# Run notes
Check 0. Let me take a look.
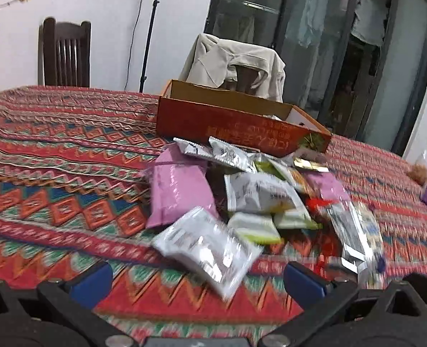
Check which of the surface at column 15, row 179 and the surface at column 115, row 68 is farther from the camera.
The surface at column 115, row 68.
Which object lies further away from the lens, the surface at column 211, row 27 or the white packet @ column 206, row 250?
The surface at column 211, row 27.
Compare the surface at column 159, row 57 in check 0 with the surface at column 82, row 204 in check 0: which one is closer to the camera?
The surface at column 82, row 204 in check 0.
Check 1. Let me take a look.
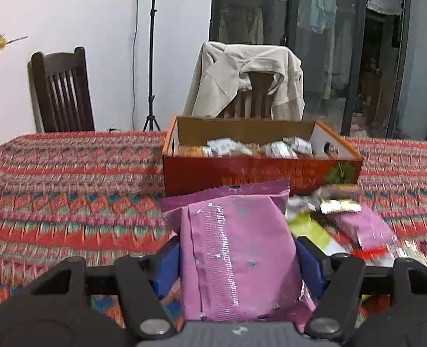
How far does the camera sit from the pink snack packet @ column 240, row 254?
12.7 cm.
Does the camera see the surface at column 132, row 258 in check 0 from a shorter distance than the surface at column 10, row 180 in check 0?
Yes.
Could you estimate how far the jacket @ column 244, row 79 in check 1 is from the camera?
126.6 cm.
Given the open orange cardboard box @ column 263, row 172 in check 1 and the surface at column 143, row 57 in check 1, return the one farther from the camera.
The surface at column 143, row 57 in check 1.
